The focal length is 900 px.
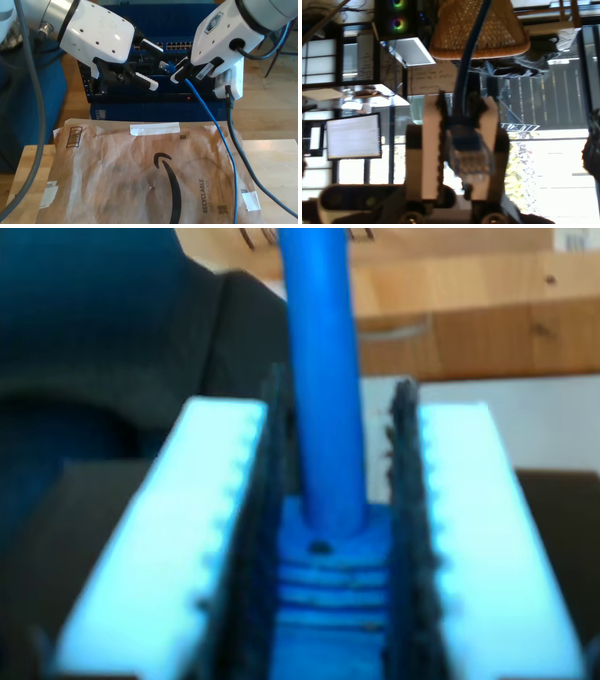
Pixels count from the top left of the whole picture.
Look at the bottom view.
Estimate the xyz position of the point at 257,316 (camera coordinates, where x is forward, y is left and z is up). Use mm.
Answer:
(1190, 57, 183)

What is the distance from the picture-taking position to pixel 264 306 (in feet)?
3.96

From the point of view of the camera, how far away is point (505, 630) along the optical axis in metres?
0.07

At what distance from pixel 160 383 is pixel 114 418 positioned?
3.89 inches

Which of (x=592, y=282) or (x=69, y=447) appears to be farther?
(x=69, y=447)

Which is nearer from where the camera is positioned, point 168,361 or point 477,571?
point 477,571

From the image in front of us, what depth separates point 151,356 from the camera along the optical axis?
97.0cm

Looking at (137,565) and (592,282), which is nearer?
(137,565)

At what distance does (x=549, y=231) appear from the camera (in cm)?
51.1

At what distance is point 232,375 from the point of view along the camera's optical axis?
113.1cm

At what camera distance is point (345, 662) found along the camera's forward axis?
0.349 feet

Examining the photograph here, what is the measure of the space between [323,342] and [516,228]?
442 mm

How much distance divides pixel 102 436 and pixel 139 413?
0.167 feet

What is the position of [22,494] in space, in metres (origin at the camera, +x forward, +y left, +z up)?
(0.997, 0.298, -0.043)

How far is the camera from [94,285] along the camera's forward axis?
103.9 cm

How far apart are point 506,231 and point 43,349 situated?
2.093 feet

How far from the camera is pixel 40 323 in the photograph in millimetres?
1031

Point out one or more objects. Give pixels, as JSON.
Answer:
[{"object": "cable", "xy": [319, 300]}]
